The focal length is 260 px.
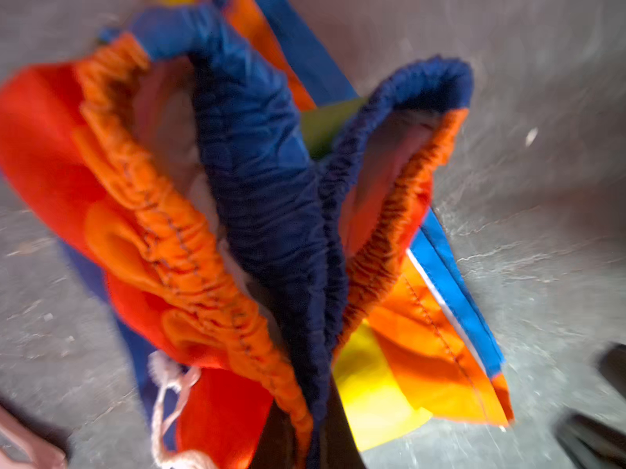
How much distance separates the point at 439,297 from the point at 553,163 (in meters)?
0.110

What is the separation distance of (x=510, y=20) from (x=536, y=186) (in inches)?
3.87

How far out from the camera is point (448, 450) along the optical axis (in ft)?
0.719

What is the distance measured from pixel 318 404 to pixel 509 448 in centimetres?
24.1

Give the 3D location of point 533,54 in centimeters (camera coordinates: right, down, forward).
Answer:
(13.7, -10.5, 16.8)

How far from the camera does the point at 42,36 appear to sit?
207mm

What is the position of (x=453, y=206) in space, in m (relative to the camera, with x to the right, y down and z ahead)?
(0.099, -0.019, 0.189)

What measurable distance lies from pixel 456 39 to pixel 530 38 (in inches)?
1.70

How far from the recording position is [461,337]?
0.173 m

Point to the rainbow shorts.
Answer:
(135, 182)

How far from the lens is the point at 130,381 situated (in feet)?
0.826

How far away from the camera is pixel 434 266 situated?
18.3 centimetres

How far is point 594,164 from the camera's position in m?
0.173

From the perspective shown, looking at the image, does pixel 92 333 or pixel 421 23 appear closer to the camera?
pixel 421 23

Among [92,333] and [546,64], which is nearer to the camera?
[546,64]

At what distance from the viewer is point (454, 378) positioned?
16.4 cm

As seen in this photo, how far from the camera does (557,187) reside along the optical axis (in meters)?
0.178
